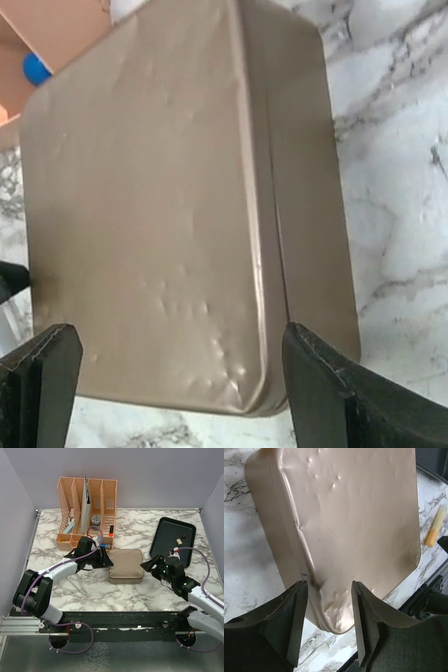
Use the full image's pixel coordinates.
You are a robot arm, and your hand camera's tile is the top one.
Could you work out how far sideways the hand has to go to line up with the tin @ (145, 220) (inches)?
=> Just about 0.7 in to the left.
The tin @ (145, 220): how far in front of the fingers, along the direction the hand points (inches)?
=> Approx. 3.4 in.
